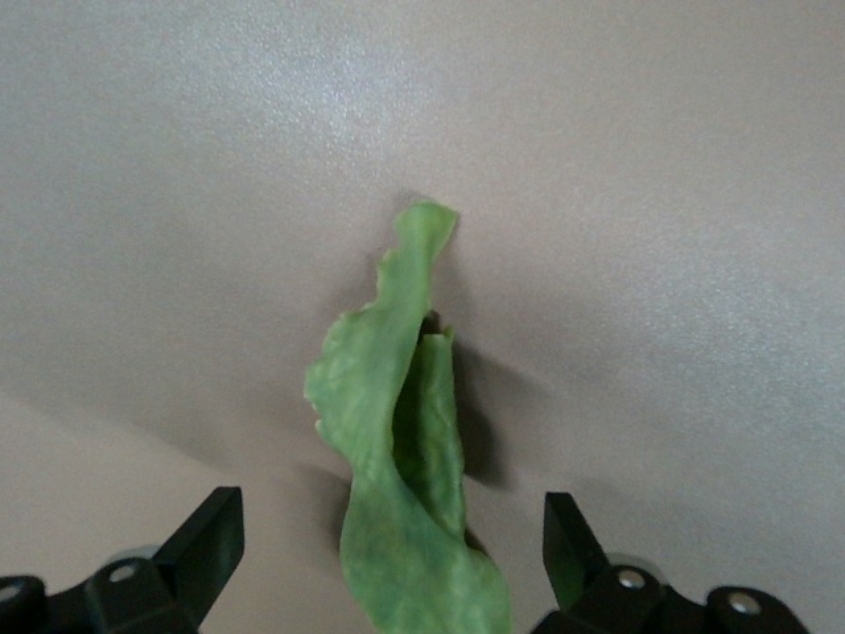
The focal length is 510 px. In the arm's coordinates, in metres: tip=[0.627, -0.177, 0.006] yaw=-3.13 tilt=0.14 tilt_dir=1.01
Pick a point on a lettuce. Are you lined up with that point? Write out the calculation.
Lettuce: pixel (403, 490)
Where the gripper would land: (394, 516)
Error right in the image ≈ 0.006 m
Error up in the image ≈ 0.024 m
Image right, in the arm's axes = (cos(yaw), sin(yaw)) = (cos(-3.13), sin(-3.13)) = (-1.000, -0.012)
Image up, in the arm's axes = (-sin(yaw), cos(yaw)) = (0.012, -1.000)
Move = error right * image right + error up * image up = 0.006 * (-1.000, -0.012) + 0.024 * (0.012, -1.000) = (-0.006, -0.024) m
New position = tip + move = (0.627, -0.177) + (-0.006, -0.024) = (0.621, -0.201) m
Distance to move = sqrt((-0.006)^2 + (-0.024)^2) = 0.025 m
Lined up (within 0.02 m)? 0.025 >= 0.02, so no
